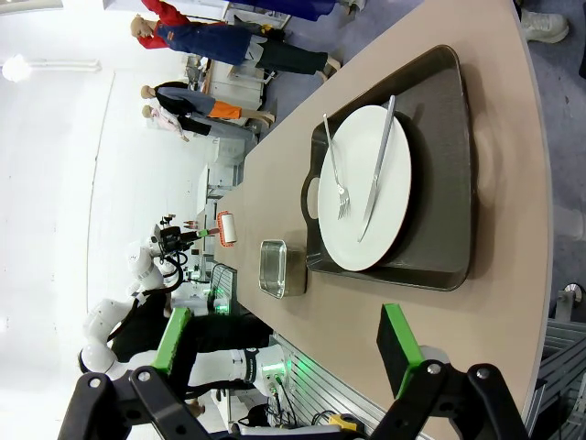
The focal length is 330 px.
Operator: Tell me the distance from the viewpoint to point column 525, row 148. (Unit: metres) Leave out the unit.
Robot: 0.26
Operator: Which has the larger depth value, point column 107, row 134 or point column 57, row 16?
Robot: point column 107, row 134
Operator: Estimate the distance between the camera and point column 279, row 255. (Unit: metres) Leave out the unit.
Robot: 0.78
Operator: Judge whether point column 410, row 160 lies more than 0.75m away from the camera.
Robot: no
Operator: How far do you reckon point column 107, row 134 is from point column 87, row 243 (metres)? Leave out the unit.
Robot: 1.86
Operator: the depth at point column 87, row 243 (metres)? Leave out the unit.
Robot: 4.71
Operator: I'd like to know the distance between point column 21, row 260 and point column 57, row 16. (Unit: metres) Leave out the unit.
Robot: 3.93
Operator: What's the length of the vector from point column 279, row 255 to point column 525, row 148 (metres)? Leave out the unit.
Robot: 0.59
